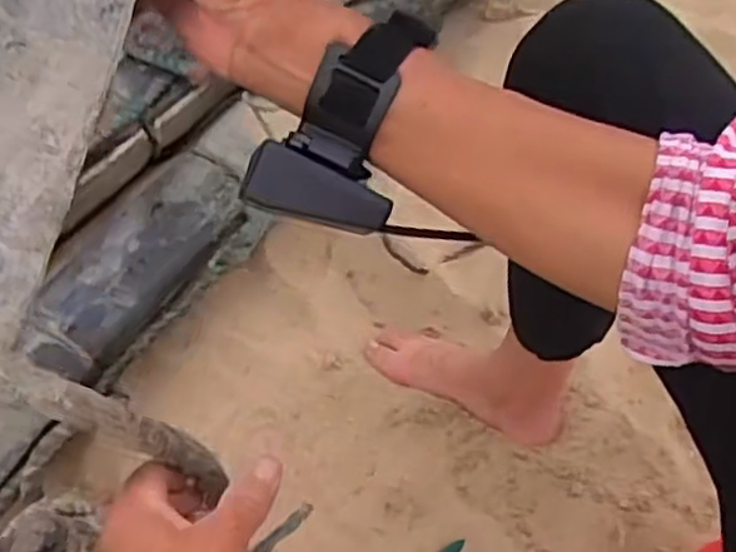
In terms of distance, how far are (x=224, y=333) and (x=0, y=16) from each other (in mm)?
618

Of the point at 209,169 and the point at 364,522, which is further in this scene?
the point at 209,169

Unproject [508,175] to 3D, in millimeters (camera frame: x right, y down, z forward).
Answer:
(64, -45, 377)

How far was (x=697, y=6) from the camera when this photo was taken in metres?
1.17

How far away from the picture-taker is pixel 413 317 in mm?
976

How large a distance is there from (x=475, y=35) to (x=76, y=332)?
0.71 m

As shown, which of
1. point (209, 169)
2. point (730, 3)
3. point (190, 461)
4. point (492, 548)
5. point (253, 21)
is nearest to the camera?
point (253, 21)

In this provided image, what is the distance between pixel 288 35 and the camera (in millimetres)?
374

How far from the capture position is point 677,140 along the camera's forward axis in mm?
379

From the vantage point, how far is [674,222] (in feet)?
1.20

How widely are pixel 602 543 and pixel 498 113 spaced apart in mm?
565

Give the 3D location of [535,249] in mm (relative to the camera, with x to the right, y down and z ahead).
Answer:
(81, -12, 398)

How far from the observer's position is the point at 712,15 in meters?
1.16

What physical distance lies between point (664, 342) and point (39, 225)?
29.4 centimetres

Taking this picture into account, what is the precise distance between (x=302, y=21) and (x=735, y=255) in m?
0.21

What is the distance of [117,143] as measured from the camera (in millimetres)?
980

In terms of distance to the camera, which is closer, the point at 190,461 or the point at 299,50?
the point at 299,50

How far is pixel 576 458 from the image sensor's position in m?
0.83

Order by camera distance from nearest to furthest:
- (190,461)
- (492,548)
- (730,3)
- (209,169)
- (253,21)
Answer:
(253,21)
(190,461)
(492,548)
(209,169)
(730,3)

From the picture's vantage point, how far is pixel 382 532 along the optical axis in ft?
2.69

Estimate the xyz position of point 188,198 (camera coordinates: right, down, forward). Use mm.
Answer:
(-199, -85, 927)

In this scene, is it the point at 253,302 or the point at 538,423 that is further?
the point at 253,302

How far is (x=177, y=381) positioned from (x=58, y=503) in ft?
0.60
